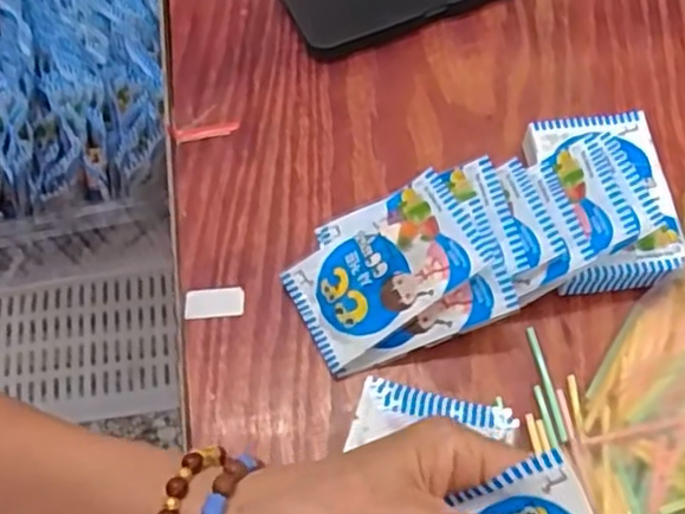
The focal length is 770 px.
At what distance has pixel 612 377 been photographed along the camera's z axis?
39.1 centimetres

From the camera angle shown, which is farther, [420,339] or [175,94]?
[175,94]

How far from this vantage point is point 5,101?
1.950 ft

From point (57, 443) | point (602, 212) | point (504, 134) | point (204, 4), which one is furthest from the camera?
point (204, 4)

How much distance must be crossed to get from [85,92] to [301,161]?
19.0 cm

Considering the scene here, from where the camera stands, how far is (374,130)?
1.603 ft

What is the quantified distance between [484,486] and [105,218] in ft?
1.291

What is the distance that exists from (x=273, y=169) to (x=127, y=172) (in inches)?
5.16

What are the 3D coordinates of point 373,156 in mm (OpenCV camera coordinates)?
(20, -62, 480)

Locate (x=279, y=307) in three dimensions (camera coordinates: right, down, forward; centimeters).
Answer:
(-3.4, 2.8, 43.3)

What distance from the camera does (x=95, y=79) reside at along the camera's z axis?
574mm

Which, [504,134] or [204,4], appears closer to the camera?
[504,134]

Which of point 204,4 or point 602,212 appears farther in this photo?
point 204,4

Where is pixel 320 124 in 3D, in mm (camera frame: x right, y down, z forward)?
(-13, -83, 493)

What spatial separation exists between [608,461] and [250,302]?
20.8 centimetres

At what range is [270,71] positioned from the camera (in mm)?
516

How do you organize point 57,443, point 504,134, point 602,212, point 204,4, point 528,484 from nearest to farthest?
point 528,484
point 57,443
point 602,212
point 504,134
point 204,4

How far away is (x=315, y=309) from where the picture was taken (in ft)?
1.385

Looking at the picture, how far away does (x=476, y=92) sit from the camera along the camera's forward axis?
0.499m

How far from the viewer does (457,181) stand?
0.417 meters

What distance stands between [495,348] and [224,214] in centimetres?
17.9

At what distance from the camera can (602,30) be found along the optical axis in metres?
0.518

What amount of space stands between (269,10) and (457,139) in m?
0.168
